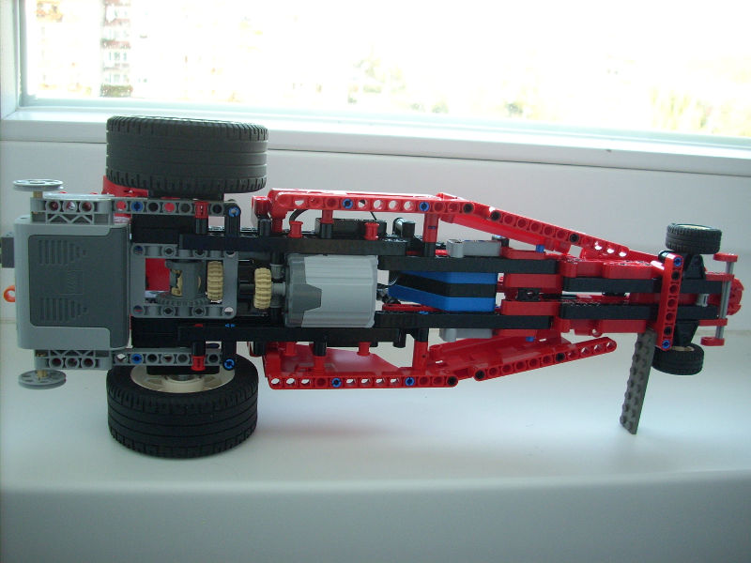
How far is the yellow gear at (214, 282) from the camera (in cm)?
43.2
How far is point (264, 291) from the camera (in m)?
0.414
